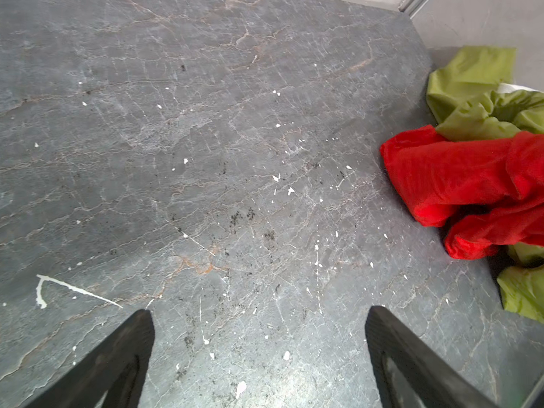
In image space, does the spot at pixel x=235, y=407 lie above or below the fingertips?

below

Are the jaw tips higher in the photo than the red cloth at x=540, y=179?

no

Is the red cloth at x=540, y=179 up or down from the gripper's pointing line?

down

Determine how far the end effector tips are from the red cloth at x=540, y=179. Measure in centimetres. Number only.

33.6

